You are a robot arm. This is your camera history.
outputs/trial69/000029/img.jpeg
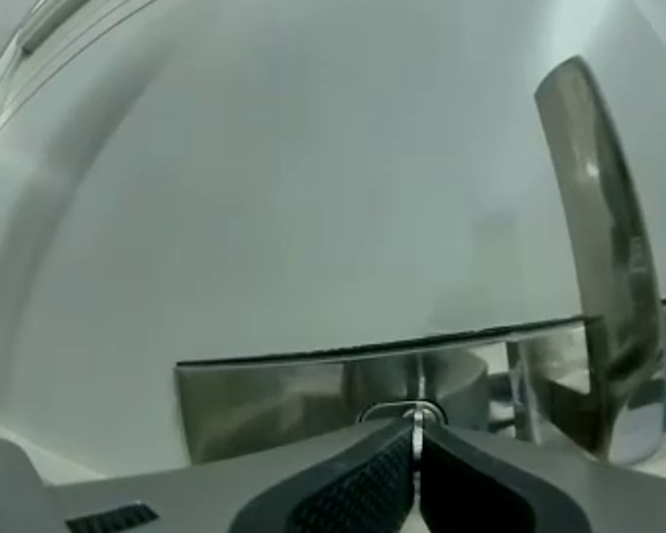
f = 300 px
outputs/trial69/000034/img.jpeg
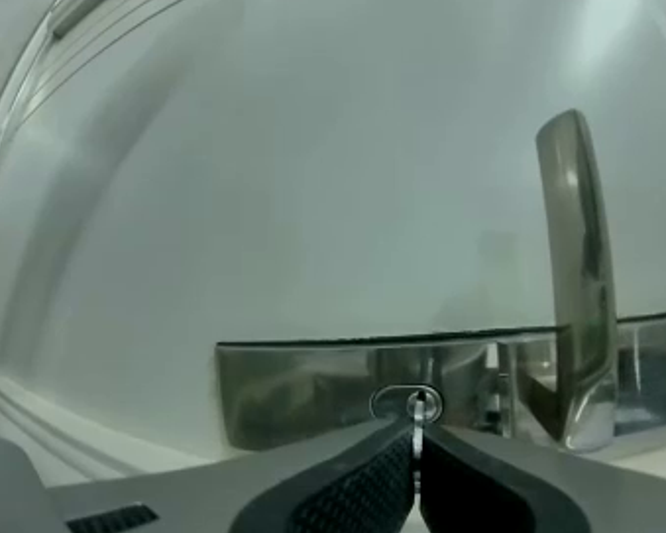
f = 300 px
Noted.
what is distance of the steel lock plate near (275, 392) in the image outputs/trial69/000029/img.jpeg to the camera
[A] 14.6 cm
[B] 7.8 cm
[A] 14.6 cm
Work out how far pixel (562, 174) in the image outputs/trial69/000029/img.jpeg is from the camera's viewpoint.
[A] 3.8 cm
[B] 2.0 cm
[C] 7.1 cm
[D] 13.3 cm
[C] 7.1 cm
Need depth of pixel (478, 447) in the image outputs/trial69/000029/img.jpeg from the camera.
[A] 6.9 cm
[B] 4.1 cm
[A] 6.9 cm
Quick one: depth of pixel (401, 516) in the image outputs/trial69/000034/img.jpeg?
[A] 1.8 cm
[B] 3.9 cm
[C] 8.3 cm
[C] 8.3 cm
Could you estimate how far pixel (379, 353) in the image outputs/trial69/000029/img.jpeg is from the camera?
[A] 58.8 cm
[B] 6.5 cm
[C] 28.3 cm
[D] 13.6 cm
[D] 13.6 cm
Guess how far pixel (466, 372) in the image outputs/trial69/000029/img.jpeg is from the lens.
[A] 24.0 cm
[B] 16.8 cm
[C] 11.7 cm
[C] 11.7 cm
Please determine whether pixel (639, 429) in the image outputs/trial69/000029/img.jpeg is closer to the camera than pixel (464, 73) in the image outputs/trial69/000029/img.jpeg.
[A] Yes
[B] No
[A] Yes
